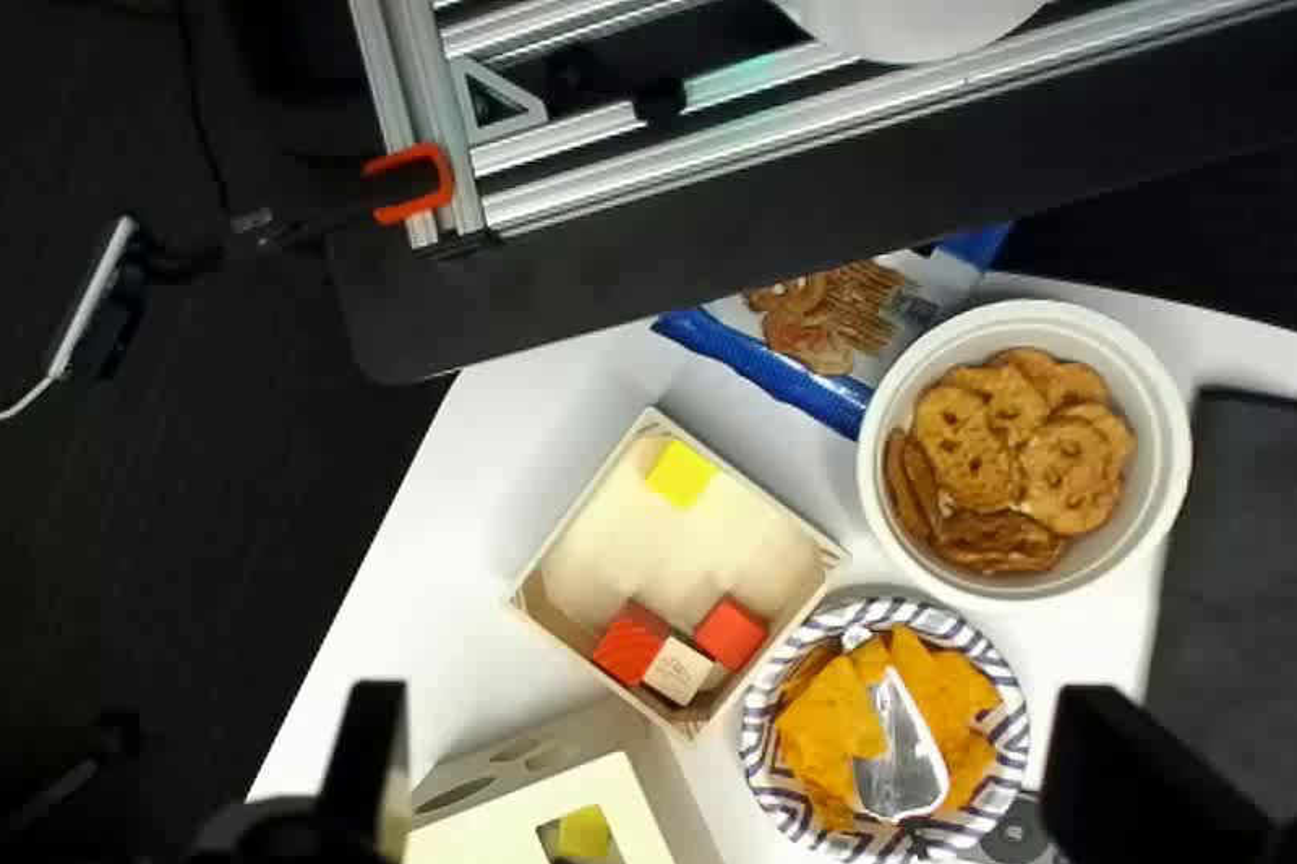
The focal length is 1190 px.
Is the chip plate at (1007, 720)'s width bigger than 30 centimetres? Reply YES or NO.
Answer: NO
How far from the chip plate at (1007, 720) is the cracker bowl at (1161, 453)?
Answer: 15.6 centimetres
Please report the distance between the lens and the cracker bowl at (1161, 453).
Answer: 58.9 centimetres
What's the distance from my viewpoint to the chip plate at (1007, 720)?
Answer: 63.7 centimetres
